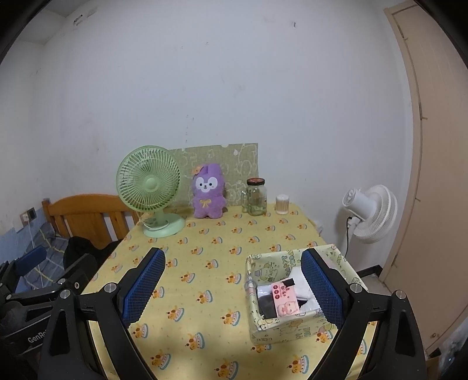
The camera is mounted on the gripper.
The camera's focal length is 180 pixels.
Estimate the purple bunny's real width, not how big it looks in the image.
12.7 cm
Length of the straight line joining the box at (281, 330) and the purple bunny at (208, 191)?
56.8 cm
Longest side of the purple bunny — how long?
22.4 cm
